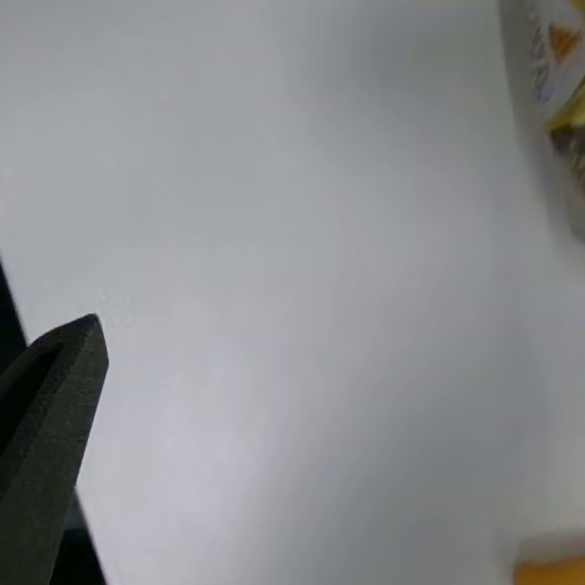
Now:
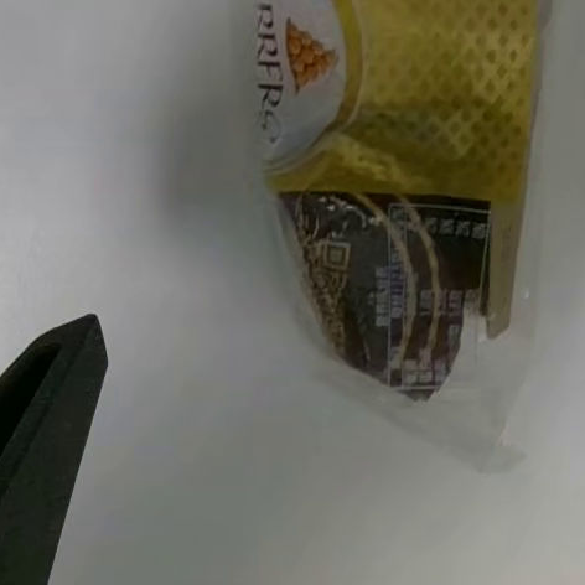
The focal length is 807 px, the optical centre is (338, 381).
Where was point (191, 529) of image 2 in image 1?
[503, 419]
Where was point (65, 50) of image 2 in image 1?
[404, 87]
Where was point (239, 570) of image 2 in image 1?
[542, 453]
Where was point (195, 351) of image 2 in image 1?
[497, 276]
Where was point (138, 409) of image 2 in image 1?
[460, 325]
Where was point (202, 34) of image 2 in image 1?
[486, 61]
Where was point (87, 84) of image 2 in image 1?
[418, 106]
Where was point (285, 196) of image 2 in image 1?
[555, 133]
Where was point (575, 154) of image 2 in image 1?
out of view
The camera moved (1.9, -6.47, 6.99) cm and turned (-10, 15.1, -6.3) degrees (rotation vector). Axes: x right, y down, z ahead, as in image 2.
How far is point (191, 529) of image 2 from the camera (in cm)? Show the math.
Same point in image 1: (503, 419)
Lens distortion: small
Corrected for the turn = (503, 419) rotated by (10, -15.1, 6.3) degrees = (291, 284)
Shift in y = 284 − 529 = -245 px
Pixels from centre = 284 − 381 = -97 px
Depth = (focal length × move down − pixels from centre × move ahead) ÷ shift = (807 × (-6.47) − (-97) × 6.99) ÷ (-245) = (-5221.29 − (-678.03)) ÷ (-245) = -4543.26 ÷ (-245) = 18.5 cm
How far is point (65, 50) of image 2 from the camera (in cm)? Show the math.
Same point in image 1: (404, 87)
Lens distortion: small
Corrected for the turn = (404, 87) rotated by (10, -15.1, 6.3) degrees = (230, -91)
Shift in x = 230 − 65 = 165 px
Pixels from centre = 230 − 338 = -108 px
Depth = (focal length × move right − pixels from centre × move ahead) ÷ shift = (807 × 1.9 − (-108) × 6.99) ÷ 165 = (1533.3 − (-754.92)) ÷ 165 = 2288.22 ÷ 165 = 13.9 cm
